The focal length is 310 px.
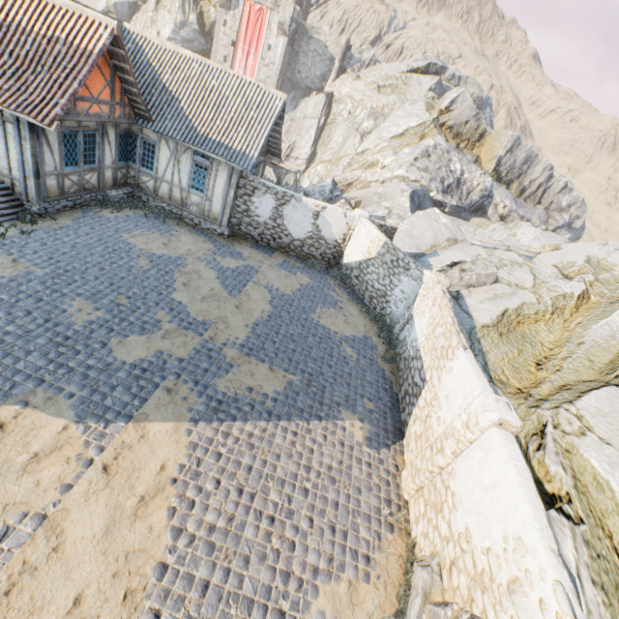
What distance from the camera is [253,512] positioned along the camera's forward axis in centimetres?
593

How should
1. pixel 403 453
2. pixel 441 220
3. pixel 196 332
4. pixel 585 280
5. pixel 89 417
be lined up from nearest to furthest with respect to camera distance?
pixel 89 417
pixel 403 453
pixel 196 332
pixel 585 280
pixel 441 220

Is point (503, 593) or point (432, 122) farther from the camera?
point (432, 122)

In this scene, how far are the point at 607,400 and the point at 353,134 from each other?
34266mm

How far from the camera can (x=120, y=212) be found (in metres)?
13.4

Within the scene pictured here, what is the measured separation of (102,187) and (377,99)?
3426 centimetres

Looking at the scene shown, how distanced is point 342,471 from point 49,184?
1352cm

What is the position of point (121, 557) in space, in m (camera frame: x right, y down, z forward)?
(-2.90, 3.82, 4.77)

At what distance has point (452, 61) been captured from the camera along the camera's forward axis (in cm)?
6394

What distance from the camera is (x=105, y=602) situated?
14.3 ft

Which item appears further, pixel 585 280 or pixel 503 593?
pixel 585 280

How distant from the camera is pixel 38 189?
1068 cm

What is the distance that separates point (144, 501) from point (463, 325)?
10.3 metres

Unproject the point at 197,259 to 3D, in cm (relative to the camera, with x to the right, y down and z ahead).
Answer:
(-452, -202, 1253)

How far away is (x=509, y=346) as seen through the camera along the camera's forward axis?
35.3 ft

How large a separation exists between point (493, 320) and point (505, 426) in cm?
660

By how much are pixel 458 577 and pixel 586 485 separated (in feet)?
11.1

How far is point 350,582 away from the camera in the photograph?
18.3 feet

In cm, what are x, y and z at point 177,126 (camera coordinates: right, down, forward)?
(-555, -770, 1301)

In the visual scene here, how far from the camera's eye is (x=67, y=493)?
16.9ft

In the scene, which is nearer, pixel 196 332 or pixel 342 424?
pixel 342 424

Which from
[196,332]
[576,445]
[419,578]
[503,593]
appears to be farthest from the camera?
[196,332]

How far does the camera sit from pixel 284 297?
496 inches
